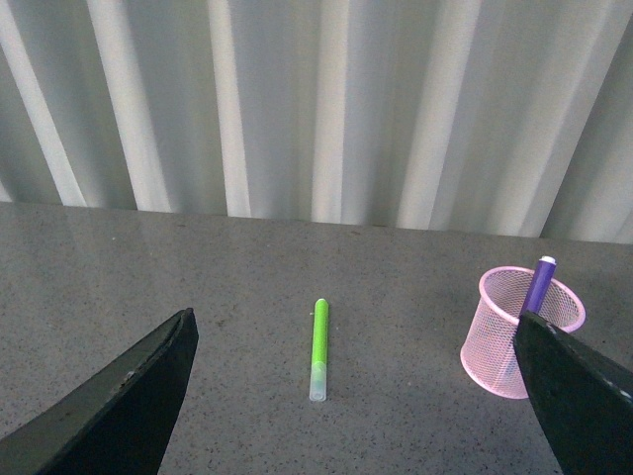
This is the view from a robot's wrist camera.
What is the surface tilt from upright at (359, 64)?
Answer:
~3 degrees
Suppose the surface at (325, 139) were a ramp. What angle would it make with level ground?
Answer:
~87 degrees
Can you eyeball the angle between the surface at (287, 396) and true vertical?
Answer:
~90 degrees
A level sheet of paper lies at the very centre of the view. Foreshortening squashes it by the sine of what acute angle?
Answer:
~31 degrees
